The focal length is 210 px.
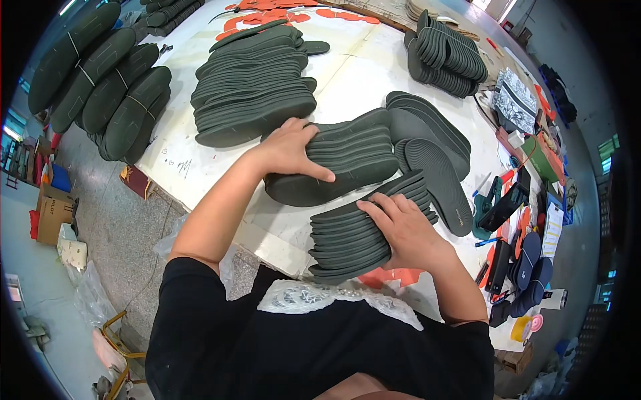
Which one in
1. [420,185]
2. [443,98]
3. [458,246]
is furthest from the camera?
[443,98]

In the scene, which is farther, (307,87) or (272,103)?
(307,87)

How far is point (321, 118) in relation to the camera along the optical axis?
1.502ft

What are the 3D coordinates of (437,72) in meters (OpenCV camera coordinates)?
(0.381, -0.386, 0.446)

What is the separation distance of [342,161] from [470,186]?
39.9cm

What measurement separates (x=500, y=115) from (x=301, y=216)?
785 millimetres

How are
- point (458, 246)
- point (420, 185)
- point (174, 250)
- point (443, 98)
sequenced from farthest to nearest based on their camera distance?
point (443, 98), point (458, 246), point (420, 185), point (174, 250)

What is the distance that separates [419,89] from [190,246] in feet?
2.295

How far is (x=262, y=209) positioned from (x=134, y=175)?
54.73 inches

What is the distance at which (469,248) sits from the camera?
0.410 m

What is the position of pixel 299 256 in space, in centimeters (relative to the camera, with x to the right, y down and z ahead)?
(-2.4, 11.2, 39.2)

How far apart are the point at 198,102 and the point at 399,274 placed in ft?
1.894

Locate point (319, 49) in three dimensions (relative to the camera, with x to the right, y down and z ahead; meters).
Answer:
(0.023, -0.456, 0.498)

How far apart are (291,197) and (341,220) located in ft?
0.326

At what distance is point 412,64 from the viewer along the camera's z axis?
1.597ft

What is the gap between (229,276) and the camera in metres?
1.012

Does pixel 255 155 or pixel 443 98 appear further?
pixel 443 98

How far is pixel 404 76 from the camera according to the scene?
51.4 cm

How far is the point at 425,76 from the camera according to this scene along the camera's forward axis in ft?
1.528

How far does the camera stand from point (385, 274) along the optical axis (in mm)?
387

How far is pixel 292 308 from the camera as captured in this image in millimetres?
248

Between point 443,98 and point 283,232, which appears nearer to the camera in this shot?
point 283,232

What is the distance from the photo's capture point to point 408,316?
252mm
